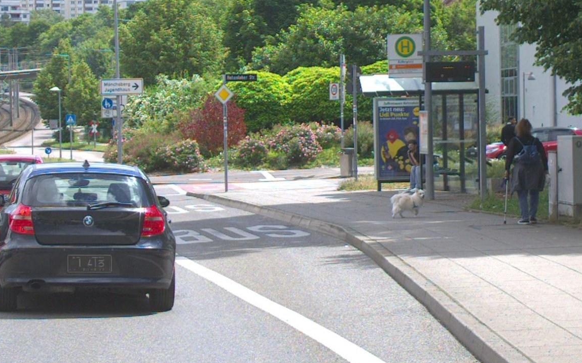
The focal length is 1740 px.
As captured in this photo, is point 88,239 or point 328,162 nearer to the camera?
point 88,239

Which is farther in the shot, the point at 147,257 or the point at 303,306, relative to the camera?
the point at 303,306

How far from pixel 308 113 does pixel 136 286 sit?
61.1 meters

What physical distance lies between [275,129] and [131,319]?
200 feet

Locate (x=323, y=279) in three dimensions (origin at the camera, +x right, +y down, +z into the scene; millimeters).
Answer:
(369, 1127, 20077)

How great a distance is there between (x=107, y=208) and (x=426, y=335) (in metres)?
3.20

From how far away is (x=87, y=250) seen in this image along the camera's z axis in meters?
15.3

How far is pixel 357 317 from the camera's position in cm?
1569

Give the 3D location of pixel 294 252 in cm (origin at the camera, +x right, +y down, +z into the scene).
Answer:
(5, 102, 2516)

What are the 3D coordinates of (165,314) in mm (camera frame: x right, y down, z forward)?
(-1209, 1266, 16617)

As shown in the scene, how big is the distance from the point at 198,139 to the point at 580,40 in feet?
144

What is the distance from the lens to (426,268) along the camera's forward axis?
64.1 feet

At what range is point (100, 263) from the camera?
15.3m

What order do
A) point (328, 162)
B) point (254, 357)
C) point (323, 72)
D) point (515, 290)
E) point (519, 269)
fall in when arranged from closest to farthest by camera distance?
1. point (254, 357)
2. point (515, 290)
3. point (519, 269)
4. point (328, 162)
5. point (323, 72)

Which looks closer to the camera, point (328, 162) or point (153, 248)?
point (153, 248)

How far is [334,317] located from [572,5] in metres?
9.42

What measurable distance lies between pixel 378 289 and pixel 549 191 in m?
8.40

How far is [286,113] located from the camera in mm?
75925

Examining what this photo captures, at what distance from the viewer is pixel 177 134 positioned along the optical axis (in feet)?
236

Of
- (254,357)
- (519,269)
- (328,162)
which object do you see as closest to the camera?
(254,357)

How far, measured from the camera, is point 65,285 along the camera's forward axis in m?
15.3

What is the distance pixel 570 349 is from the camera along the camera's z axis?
39.4ft

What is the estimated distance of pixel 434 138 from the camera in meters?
42.7
